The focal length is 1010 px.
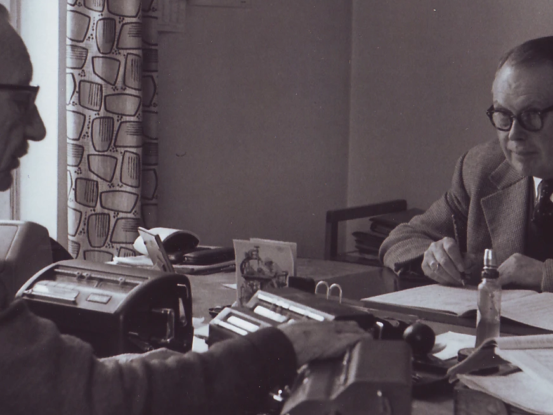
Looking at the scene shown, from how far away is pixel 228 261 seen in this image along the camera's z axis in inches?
102

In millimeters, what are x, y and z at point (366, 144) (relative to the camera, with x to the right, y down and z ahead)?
(406, -284, 4628)

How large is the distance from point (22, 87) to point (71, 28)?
200 centimetres

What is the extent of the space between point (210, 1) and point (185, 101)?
40cm

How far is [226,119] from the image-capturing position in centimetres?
405

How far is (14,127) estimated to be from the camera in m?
1.36

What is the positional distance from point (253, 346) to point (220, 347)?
43 mm

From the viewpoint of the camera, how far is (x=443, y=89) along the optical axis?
14.3 feet

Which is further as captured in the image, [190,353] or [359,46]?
[359,46]

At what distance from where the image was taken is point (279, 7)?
13.9 feet

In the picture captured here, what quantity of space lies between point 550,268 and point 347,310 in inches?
37.2

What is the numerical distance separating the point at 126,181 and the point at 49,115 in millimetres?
402

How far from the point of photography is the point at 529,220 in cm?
259

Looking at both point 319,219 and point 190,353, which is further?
point 319,219

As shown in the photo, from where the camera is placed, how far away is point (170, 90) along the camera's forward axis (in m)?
3.80

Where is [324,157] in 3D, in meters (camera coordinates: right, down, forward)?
(0.21, -0.23, 4.56)

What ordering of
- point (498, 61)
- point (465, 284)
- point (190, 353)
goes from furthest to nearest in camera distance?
point (498, 61), point (465, 284), point (190, 353)

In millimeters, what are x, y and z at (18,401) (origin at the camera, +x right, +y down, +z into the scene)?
(-285, 215, 1110)

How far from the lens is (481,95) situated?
4.24 metres

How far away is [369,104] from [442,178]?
502 millimetres

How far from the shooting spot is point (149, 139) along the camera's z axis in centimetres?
347

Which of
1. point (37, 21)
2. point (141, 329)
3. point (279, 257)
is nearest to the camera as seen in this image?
point (141, 329)

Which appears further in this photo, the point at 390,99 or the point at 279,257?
the point at 390,99
